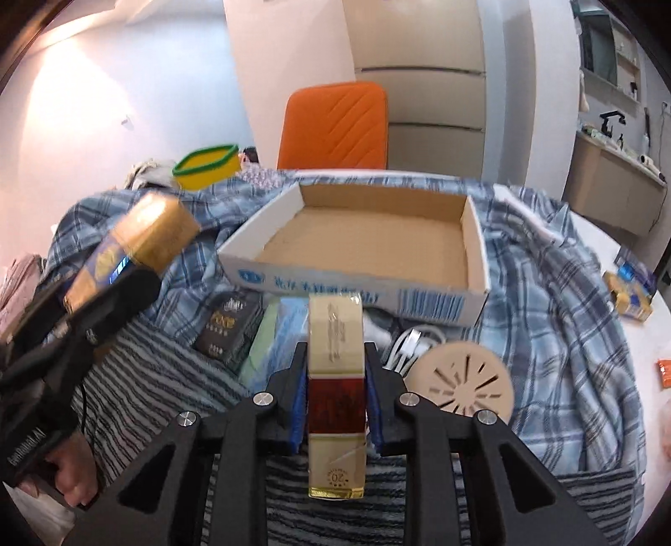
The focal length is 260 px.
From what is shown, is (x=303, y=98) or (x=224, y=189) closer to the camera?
(x=224, y=189)

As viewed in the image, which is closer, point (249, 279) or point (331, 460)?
point (331, 460)

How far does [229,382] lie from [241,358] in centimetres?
4.1

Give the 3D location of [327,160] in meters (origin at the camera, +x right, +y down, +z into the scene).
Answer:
(-0.022, -0.345, 0.666)

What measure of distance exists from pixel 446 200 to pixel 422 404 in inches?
11.25

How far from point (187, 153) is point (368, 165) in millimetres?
2740

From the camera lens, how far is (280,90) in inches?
51.52

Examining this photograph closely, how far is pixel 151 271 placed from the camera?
87 millimetres

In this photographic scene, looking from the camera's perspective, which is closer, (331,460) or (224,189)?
(331,460)

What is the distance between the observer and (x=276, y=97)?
4.430 ft

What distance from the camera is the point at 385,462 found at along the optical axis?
11.8 centimetres

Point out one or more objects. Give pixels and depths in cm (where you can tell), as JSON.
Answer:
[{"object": "black pack", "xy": [227, 327], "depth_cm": 20.3}, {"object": "cardboard box", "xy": [357, 290]}, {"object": "striped cloth", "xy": [147, 378], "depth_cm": 14.8}]

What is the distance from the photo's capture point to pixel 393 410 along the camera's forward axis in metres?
0.075

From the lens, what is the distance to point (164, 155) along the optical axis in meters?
2.050

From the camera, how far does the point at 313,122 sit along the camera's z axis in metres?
0.626

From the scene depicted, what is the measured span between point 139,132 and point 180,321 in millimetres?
2765

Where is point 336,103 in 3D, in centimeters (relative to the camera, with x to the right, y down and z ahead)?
(0.2, -47.4, 56.3)

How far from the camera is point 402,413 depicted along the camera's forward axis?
0.072m
